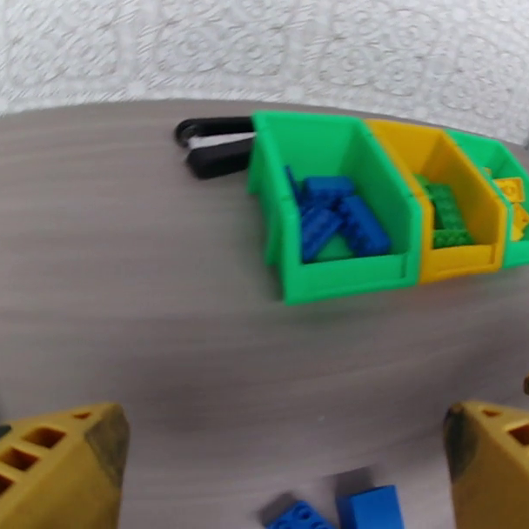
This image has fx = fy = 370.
How would the gripper need to translate, in its own coordinates, for its tips to touch the yellow bin seen at (419, 150)? (Unit: cm) Number only. Count right and down and forward as positive.
=> [17.2, -0.8, 36.1]
Please report the distance between the fingertips and the blue brick seen at (362, 230). (Unit: cm) Number only.
=> 25.3
Along the hand's own axes, what displacement gets it to the blue lego seen at (371, 509)? (Unit: cm) Number only. Count right and down and forward as positive.
=> [5.6, 13.9, 2.5]
